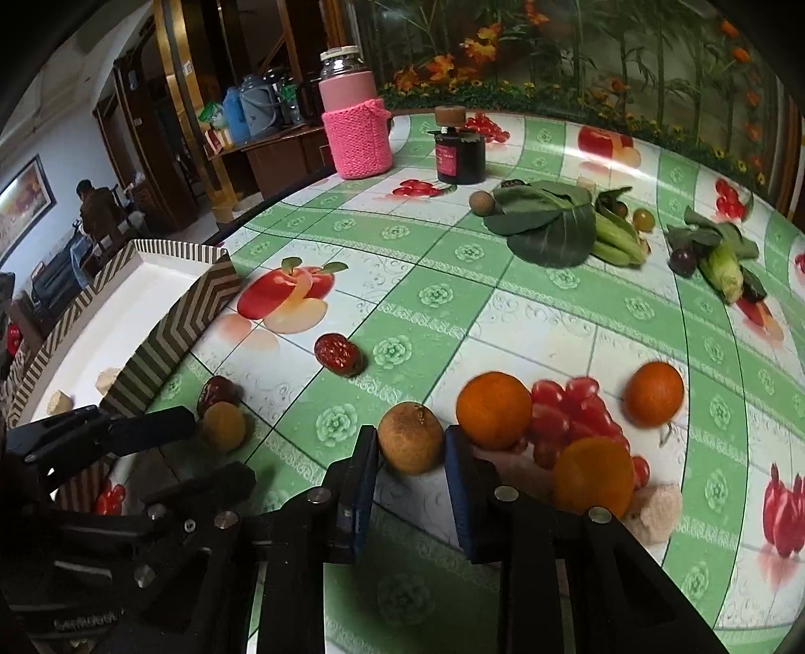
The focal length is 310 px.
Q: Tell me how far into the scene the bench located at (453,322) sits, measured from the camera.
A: 17.2 centimetres
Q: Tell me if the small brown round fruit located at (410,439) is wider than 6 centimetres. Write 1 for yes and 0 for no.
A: 0
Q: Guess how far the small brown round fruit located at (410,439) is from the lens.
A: 10.7 centimetres
